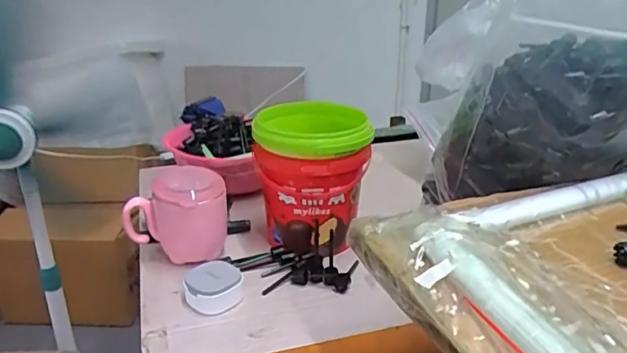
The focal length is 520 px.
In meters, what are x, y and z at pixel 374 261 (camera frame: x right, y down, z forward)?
(0.043, 0.060, 0.365)

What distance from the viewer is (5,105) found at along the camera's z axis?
90.4 centimetres

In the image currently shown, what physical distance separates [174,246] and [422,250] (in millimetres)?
351

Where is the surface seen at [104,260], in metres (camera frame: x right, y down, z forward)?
(-0.614, 0.245, 1.518)

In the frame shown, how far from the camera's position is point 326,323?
1.630 feet

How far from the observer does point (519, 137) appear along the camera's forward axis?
45.4cm

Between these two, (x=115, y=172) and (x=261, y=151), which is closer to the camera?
(x=261, y=151)

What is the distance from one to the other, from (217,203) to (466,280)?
0.323 m

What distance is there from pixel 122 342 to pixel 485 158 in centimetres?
140.7

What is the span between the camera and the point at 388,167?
882 mm

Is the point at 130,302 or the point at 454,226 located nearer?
the point at 454,226

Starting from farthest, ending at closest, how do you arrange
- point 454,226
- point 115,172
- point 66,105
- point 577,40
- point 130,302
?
point 66,105 → point 130,302 → point 115,172 → point 577,40 → point 454,226

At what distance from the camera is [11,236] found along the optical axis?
151.3cm

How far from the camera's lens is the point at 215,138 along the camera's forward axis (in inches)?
29.92

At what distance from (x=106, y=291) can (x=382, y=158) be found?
3.503 ft

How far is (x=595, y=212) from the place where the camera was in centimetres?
39.9

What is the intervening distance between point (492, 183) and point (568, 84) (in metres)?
0.109

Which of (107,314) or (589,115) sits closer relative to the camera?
(589,115)

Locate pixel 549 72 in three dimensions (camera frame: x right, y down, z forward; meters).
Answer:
(0.221, -0.098, 0.487)

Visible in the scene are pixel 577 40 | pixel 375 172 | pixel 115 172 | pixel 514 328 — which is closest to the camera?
pixel 514 328

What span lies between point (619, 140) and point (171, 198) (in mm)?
428

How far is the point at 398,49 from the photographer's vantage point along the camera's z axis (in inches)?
75.53

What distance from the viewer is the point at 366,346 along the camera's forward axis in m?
0.464
